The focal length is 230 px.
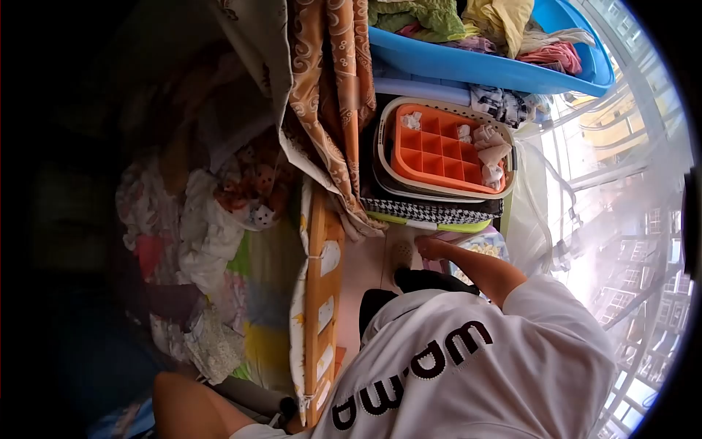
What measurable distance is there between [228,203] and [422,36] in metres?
0.774

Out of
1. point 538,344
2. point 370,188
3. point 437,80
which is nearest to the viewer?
point 538,344

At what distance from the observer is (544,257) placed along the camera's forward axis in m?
0.590

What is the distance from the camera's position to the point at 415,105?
0.530 m

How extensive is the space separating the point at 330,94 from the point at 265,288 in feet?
2.371

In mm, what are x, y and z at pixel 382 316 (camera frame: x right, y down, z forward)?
(52, 193, 434)

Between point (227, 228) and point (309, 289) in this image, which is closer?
point (309, 289)

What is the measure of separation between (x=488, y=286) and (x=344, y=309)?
895 mm

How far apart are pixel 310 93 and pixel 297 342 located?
1.958 feet

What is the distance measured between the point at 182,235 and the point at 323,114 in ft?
2.915

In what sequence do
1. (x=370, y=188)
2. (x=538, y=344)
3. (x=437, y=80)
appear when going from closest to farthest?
(x=538, y=344) → (x=437, y=80) → (x=370, y=188)

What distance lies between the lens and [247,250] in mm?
799

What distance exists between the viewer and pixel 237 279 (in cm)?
80.3

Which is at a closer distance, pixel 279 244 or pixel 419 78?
pixel 419 78

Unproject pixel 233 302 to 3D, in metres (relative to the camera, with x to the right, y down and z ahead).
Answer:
(-0.512, 0.331, 0.793)

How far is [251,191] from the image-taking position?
0.773m

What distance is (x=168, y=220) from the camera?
0.798 meters

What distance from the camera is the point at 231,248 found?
2.578 ft

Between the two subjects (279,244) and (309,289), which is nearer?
(309,289)

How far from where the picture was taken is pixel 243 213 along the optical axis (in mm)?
709

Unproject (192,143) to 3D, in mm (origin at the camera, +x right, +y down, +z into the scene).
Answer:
(-811, -389, 838)

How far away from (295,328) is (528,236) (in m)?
0.846

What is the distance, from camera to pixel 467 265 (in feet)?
1.427
